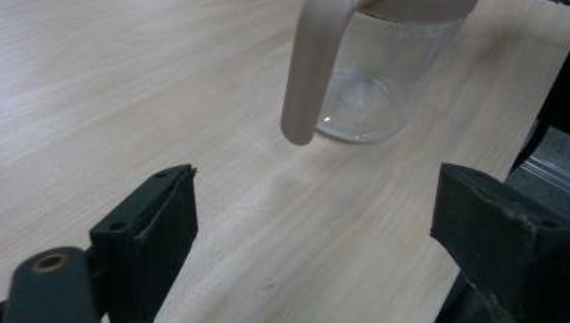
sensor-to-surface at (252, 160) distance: 6.7 inches
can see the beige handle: yes
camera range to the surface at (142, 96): 7.6 inches
